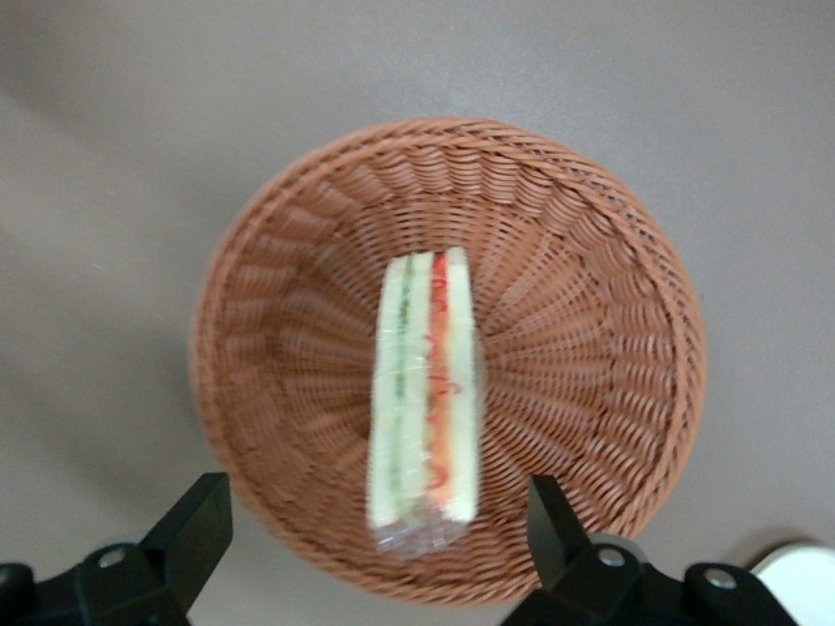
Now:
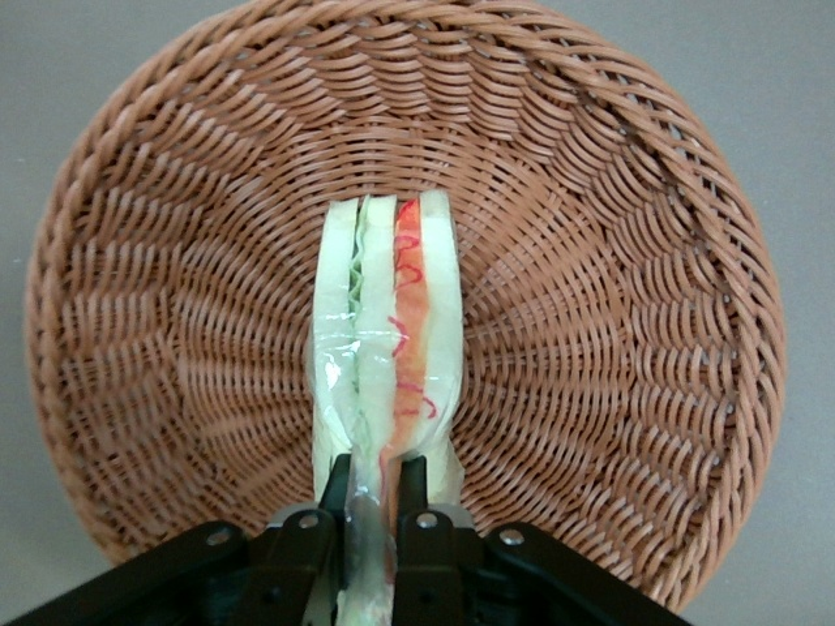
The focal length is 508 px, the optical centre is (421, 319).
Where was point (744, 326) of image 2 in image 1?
[674, 321]
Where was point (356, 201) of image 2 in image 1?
[406, 258]
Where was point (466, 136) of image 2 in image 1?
[479, 202]
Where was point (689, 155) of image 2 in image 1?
[628, 215]
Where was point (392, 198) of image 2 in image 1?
[429, 254]
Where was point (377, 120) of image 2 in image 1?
[416, 197]
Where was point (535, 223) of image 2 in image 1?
[532, 259]
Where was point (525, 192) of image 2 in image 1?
[523, 238]
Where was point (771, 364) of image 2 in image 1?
[695, 344]
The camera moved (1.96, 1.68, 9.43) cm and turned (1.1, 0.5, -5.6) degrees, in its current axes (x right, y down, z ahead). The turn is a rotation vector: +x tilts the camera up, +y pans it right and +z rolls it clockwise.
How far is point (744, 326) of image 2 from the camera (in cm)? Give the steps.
In image 1: (674, 321)
Lens distortion: small
Without the rotation = (674, 321) rotated by (-1.1, -0.5, 5.6) degrees = (667, 355)
Disparity in x = 667 - 744 = -77 px
Pixels from centre = 667 - 421 = 246 px
Depth = (focal length * move right - pixels from centre * move ahead) / disparity = (508 * 1.96 - 246 * 9.43) / (-77) = (995.68 - 2319.78) / (-77) = -1324.1 / (-77) = 17.2 cm
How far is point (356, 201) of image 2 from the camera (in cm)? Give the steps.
In image 1: (406, 258)
Lens distortion: small
Without the rotation = (406, 258) rotated by (-1.1, -0.5, 5.6) degrees = (407, 266)
Disparity in y = 266 - 201 = 65 px
Pixels from centre = 266 - 319 = -53 px
Depth = (focal length * move down - pixels from centre * move ahead) / disparity = (508 * 1.68 - (-53) * 9.43) / 65 = (853.44 - (-499.79)) / 65 = 1353.23 / 65 = 20.8 cm
